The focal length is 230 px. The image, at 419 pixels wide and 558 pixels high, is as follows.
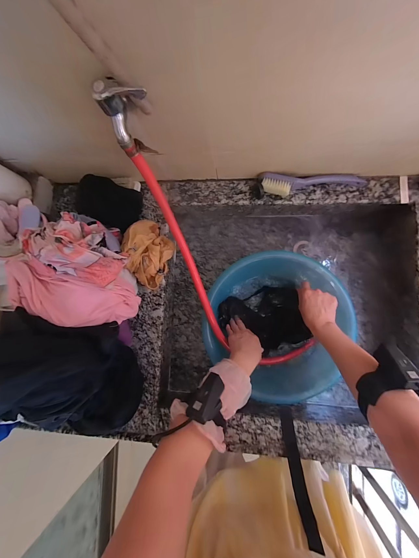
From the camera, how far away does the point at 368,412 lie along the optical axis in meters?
0.349

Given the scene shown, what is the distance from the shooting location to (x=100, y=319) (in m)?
0.404

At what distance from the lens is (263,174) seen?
0.498 metres

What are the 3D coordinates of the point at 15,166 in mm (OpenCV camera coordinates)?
(-432, -251, 507)

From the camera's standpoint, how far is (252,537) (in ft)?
1.163

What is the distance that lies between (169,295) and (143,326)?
0.472ft

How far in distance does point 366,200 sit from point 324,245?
168 millimetres

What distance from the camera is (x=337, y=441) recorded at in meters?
0.461

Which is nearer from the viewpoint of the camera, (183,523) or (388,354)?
(183,523)

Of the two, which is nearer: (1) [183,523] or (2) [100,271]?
(1) [183,523]

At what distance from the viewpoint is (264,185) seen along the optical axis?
50.2 centimetres

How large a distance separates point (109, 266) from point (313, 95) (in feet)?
1.725

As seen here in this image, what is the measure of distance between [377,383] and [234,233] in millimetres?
482

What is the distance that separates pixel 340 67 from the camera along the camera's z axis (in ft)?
1.399

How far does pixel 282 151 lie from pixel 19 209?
0.611m

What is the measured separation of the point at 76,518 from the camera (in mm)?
1025

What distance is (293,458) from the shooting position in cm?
44.4

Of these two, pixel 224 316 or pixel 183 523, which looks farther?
pixel 224 316

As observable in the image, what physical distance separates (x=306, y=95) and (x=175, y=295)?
0.569 meters

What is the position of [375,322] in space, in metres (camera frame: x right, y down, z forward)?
(0.460, 0.121, 0.631)

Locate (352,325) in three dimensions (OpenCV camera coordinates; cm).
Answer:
(32.6, 10.5, 51.9)

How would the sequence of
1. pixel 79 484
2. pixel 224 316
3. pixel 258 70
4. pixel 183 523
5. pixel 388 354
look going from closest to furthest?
pixel 183 523, pixel 388 354, pixel 258 70, pixel 224 316, pixel 79 484

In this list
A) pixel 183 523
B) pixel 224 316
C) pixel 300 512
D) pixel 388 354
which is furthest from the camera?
pixel 224 316
